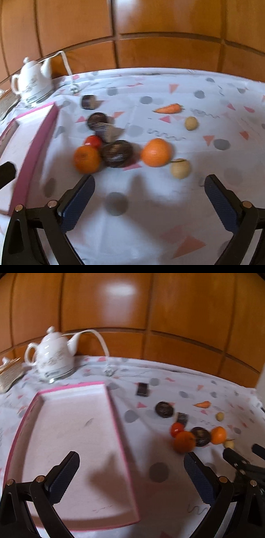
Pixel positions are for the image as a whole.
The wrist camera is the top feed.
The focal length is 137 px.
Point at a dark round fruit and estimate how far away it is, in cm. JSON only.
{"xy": [117, 153], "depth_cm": 17.7}
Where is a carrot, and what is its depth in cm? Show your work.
Pixel: (169, 108)
Endpoints: (154, 112), (182, 107)
Span in the image = sqrt((182 - 154)^2 + (112 - 107)^2) = 28 px
Actual span: about 6.1 cm
Distance = focal length * actual span / span in the image = 137 * 6.1 / 28 = 29.8 cm
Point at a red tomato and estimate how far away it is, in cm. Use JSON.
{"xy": [93, 141], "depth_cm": 19.8}
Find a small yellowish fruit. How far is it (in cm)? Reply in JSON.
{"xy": [192, 123], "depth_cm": 23.9}
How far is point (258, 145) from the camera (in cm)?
20.3
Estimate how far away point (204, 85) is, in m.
0.337
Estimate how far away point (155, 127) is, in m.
0.257
